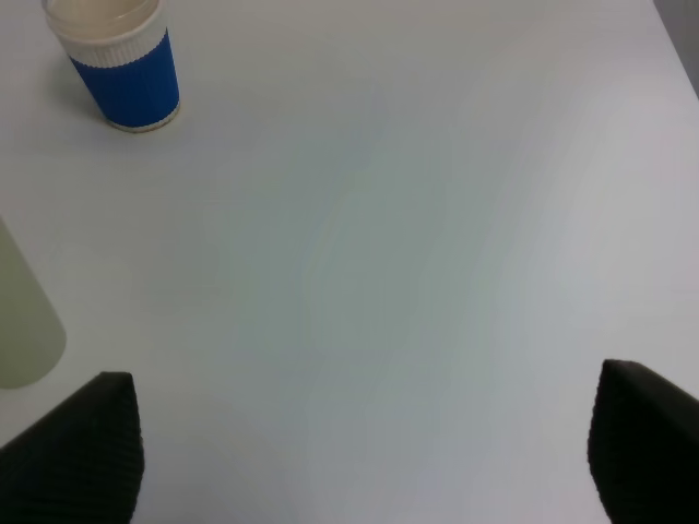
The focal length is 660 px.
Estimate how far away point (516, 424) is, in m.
0.351
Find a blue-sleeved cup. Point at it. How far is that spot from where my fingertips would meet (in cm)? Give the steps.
Where the fingertips would meet: pixel (373, 435), depth ≈ 12.0 cm
Blue-sleeved cup: pixel (115, 40), depth ≈ 41.1 cm
Forward = object depth − fingertip depth = 41.1 − 12.0 = 29.1 cm
Right of the fingertips ≈ -14.8 cm
Down from the fingertips ≈ -17.0 cm
Distance = √(forward² + right² + down²) = √(29.1² + (-14.8)² + (-17.0)²) = 36.8 cm
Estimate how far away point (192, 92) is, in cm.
51.5
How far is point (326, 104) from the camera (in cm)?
50.4
